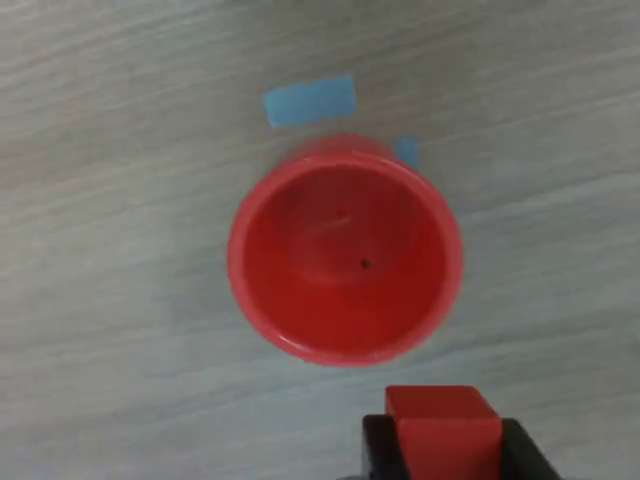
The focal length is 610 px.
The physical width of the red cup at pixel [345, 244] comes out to 9 centimeters.
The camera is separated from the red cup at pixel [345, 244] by 32 centimeters.
